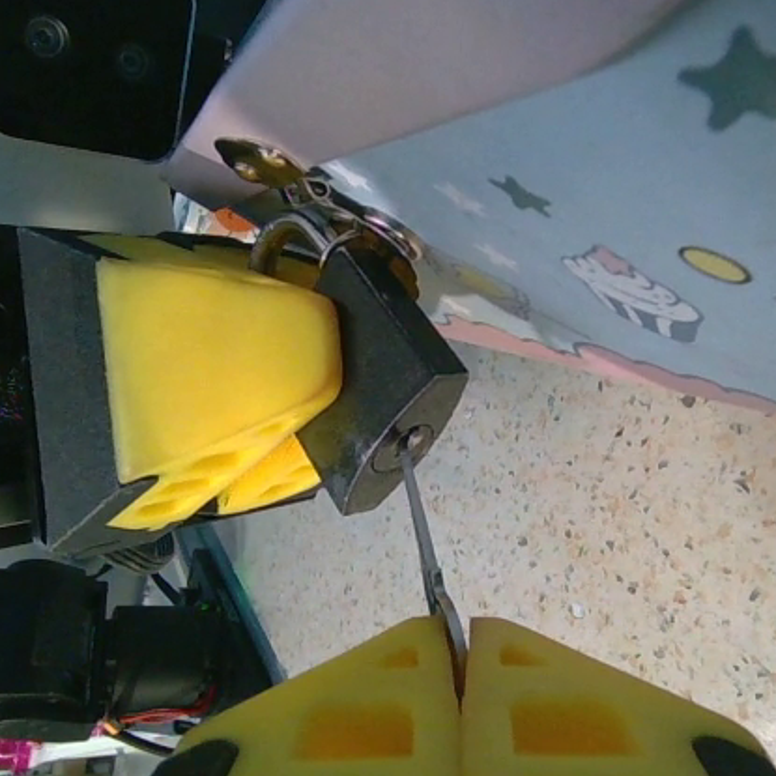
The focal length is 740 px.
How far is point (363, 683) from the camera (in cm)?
7.4
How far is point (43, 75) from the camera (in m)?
0.146
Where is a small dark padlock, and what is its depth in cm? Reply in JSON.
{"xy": [404, 378], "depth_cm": 10.2}
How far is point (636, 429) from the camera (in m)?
0.181
